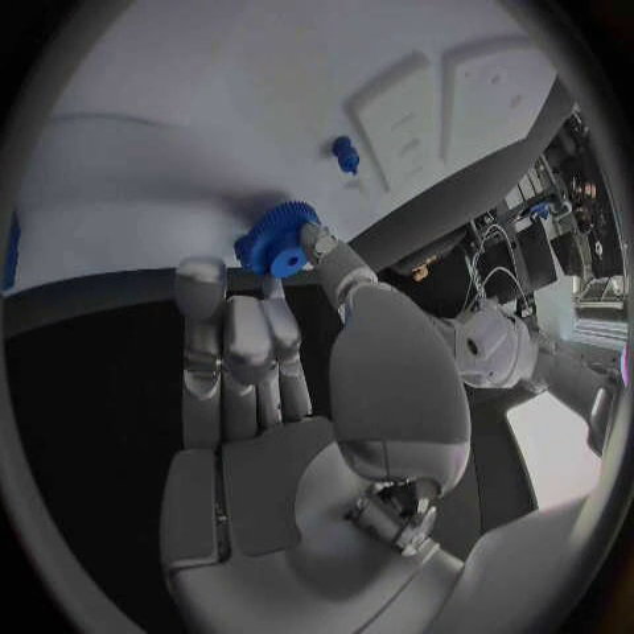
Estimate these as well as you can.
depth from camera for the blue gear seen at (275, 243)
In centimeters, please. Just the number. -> 12
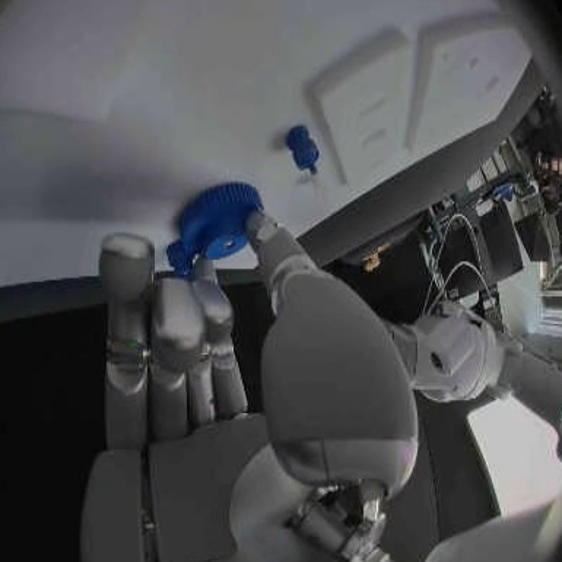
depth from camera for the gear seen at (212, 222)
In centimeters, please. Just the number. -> 11
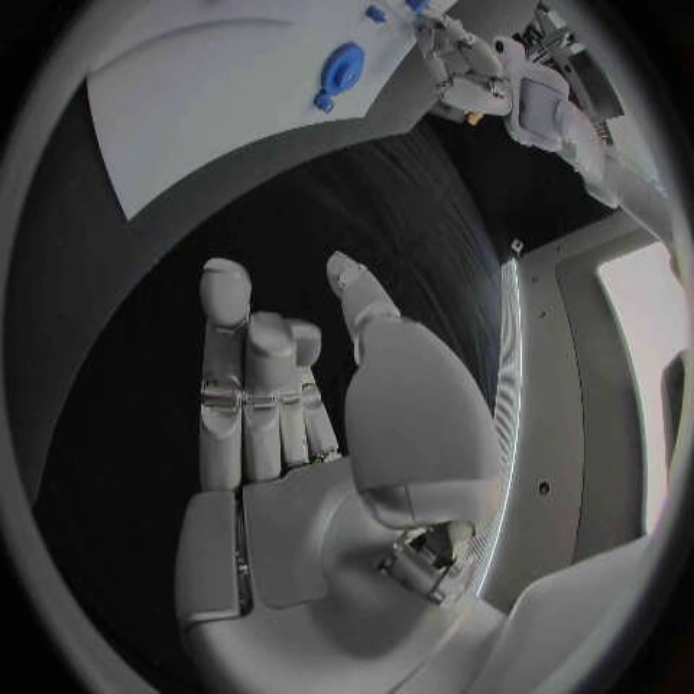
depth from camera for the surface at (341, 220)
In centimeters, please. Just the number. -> 82
